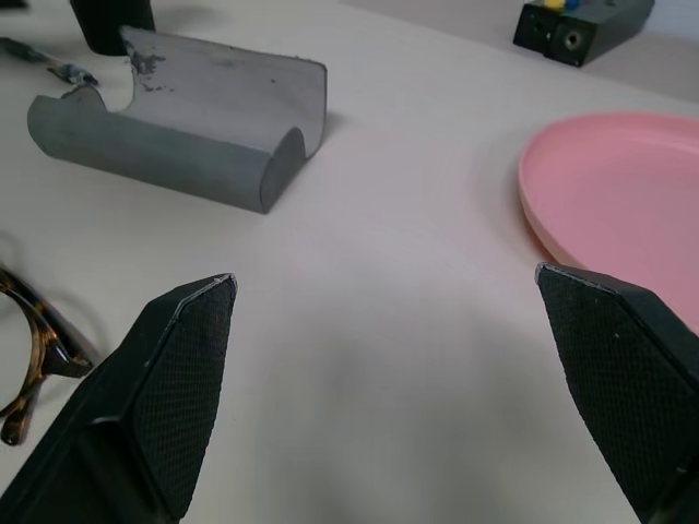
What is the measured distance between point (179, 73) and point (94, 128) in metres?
0.078

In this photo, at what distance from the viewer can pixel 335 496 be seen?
0.137 meters

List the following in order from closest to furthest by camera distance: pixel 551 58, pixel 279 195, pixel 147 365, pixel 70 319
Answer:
pixel 147 365 → pixel 70 319 → pixel 279 195 → pixel 551 58

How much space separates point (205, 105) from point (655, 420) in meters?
0.307

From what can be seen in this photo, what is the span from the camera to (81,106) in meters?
0.246

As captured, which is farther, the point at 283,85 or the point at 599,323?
the point at 283,85

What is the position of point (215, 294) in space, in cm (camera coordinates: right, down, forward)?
(-2.6, 0.7, 9.0)

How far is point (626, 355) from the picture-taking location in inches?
2.78

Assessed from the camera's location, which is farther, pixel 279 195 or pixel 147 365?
pixel 279 195

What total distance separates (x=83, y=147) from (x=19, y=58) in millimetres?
218

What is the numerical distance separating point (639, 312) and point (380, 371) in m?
0.112

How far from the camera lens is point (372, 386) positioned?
0.165m

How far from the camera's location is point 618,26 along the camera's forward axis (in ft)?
1.413

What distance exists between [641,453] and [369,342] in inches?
4.72

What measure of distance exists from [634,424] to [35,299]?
213mm

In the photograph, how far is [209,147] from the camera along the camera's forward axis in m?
0.232

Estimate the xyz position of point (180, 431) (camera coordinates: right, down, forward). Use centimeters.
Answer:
(-2.6, 2.7, 6.9)

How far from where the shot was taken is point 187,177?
0.238 m

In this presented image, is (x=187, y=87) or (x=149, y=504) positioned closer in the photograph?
(x=149, y=504)

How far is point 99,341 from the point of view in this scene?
0.184 meters

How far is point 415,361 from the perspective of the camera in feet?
0.563

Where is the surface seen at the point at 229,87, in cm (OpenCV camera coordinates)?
(-7.5, -11.5, 28.6)

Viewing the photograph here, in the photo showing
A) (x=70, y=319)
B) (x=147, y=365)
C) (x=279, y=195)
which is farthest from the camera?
(x=279, y=195)
